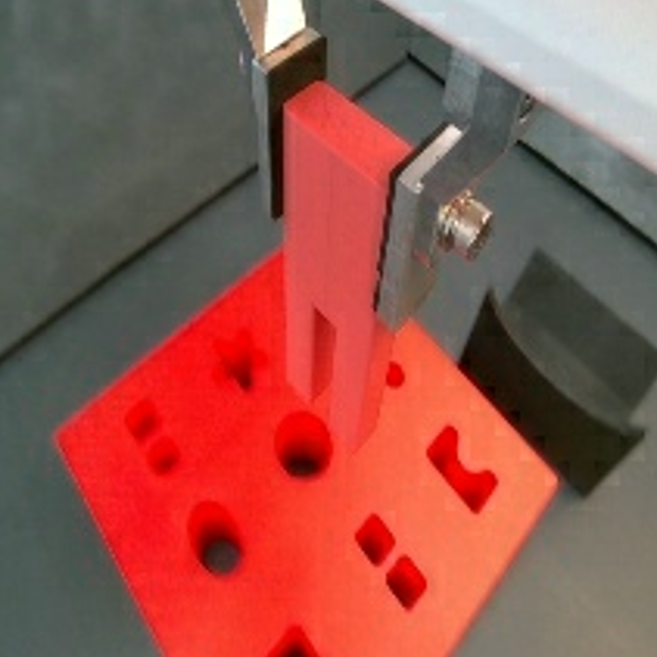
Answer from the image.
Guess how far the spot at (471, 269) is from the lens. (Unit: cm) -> approx. 45.7 centimeters
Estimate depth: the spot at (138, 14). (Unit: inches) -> approx. 16.3 inches
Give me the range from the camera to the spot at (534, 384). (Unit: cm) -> approx. 35.0 centimeters
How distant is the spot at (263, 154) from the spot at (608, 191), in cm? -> approx. 48.2 centimeters
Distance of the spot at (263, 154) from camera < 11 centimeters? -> nope
